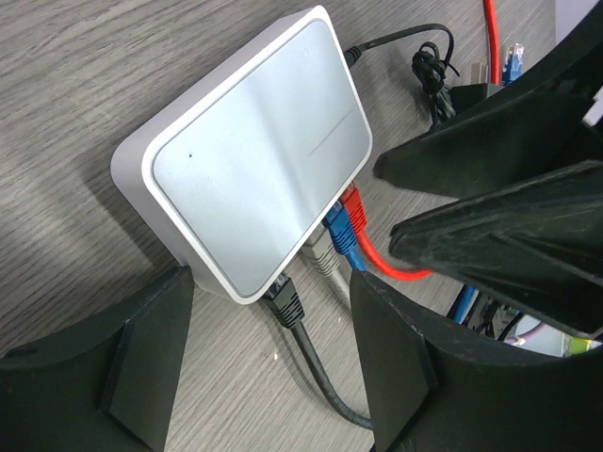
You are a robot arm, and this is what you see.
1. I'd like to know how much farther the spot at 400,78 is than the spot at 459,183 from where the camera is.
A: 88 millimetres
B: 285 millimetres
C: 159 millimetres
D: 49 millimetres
D: 49 millimetres
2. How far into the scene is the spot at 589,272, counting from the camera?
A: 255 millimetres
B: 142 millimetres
B: 142 millimetres
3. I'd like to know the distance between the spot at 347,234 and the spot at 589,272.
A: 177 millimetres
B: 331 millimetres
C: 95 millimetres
C: 95 millimetres
